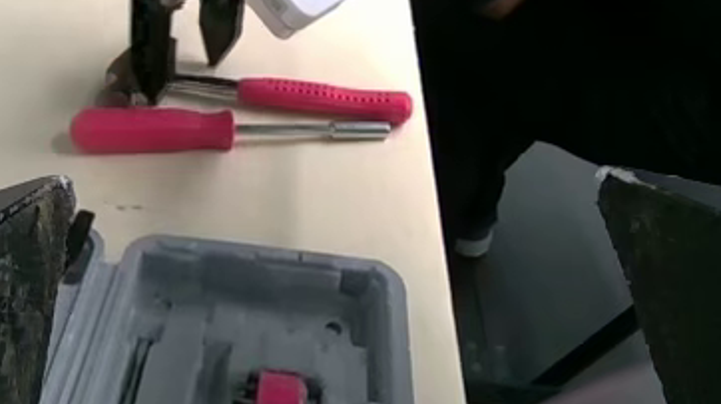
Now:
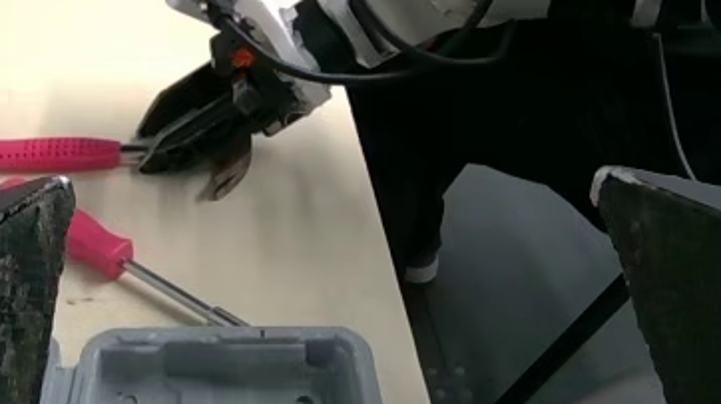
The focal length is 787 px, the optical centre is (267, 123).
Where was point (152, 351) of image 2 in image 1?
[191, 259]
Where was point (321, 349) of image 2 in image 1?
[356, 279]
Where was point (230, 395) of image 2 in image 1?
[261, 311]
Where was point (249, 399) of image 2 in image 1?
[280, 317]
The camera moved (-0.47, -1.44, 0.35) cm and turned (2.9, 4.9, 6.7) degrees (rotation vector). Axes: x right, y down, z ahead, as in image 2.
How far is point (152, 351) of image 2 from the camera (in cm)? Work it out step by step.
Match in image 1: (191, 259)
Lens distortion: small
Corrected for the turn = (191, 259) rotated by (-2.9, -4.9, -6.7) degrees = (141, 314)
Shift in y = 314 - 351 = -37 px
Pixels from centre = 314 - 123 = 191 px
Depth = (focal length * move down - pixels from centre * move ahead) / shift = (787 * (-1.44) - 191 * 0.35) / (-37) = (-1133.28 - 66.85) / (-37) = -1200.13 / (-37) = 32.4 cm
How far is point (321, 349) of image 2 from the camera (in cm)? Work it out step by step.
Match in image 1: (356, 279)
Lens distortion: small
Corrected for the turn = (356, 279) rotated by (-2.9, -4.9, -6.7) degrees = (309, 312)
Shift in y = 312 - 349 = -37 px
Pixels from centre = 312 - 123 = 189 px
Depth = (focal length * move down - pixels from centre * move ahead) / shift = (787 * (-1.44) - 189 * 0.35) / (-37) = (-1133.28 - 66.15) / (-37) = -1199.43 / (-37) = 32.4 cm
